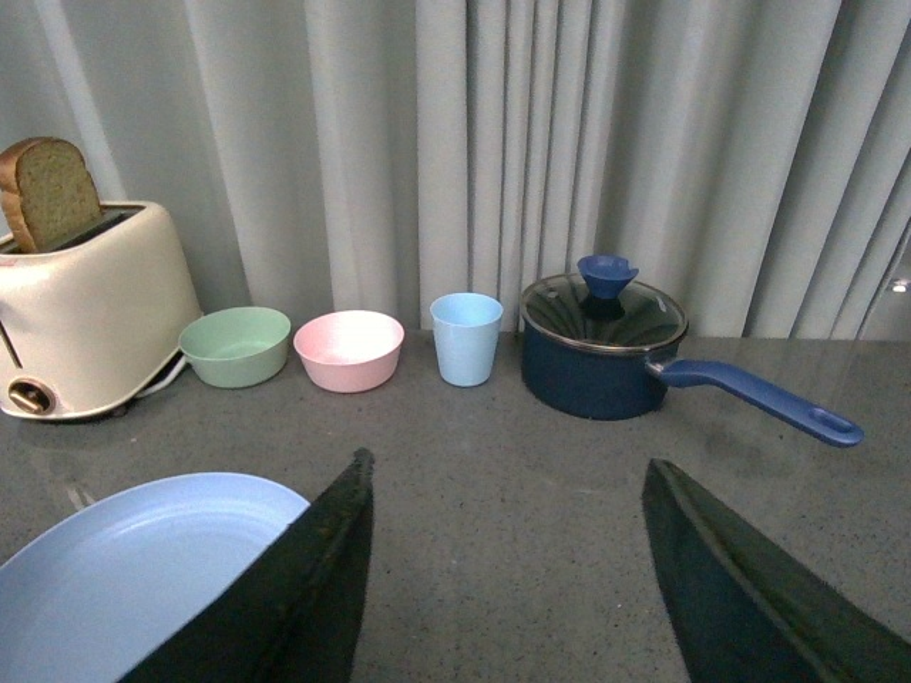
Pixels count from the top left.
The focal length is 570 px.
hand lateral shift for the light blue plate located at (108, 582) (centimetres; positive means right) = -24.1
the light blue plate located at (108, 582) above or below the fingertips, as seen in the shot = below
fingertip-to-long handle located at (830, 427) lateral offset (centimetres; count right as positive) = 26.2
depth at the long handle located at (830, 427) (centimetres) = 40.6
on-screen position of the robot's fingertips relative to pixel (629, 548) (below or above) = above
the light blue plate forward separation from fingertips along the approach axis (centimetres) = 17.0
